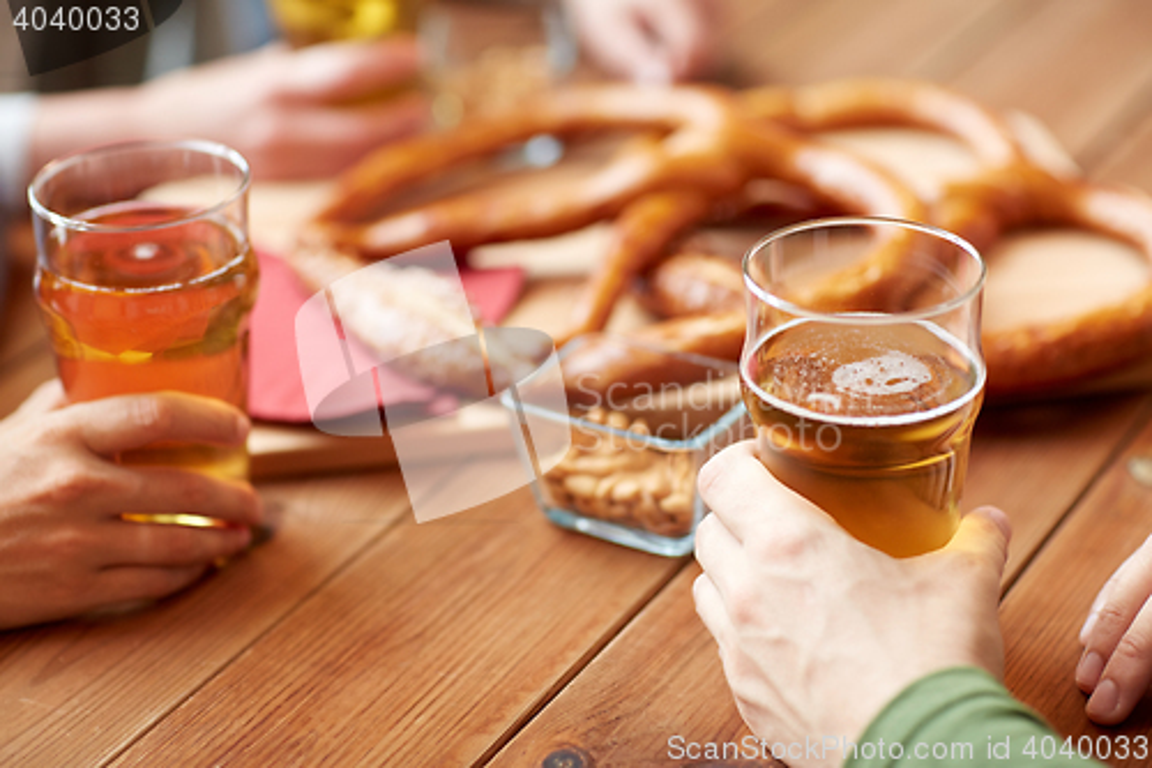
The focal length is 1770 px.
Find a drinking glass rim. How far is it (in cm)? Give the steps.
Location: (855, 314)
Edge pixels: (743, 270), (987, 275)
Span in pixels = √((987 − 743)² + (275 − 270)²) = 244 px
Real span ≈ 8.2 cm
Distance = focal length × real span ÷ span in pixels = 1770 × 8.2 ÷ 244 = 59.5 cm
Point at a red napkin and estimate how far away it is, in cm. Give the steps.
Location: (282, 340)
Edge pixels: (249, 358), (519, 294)
Span in pixels = √((519 − 249)² + (358 − 294)²) = 277 px
Real span ≈ 13.9 cm
Distance = focal length × real span ÷ span in pixels = 1770 × 13.9 ÷ 277 = 88.8 cm
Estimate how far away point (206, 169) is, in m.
0.767
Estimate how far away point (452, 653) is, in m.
0.707
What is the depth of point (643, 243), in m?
0.895
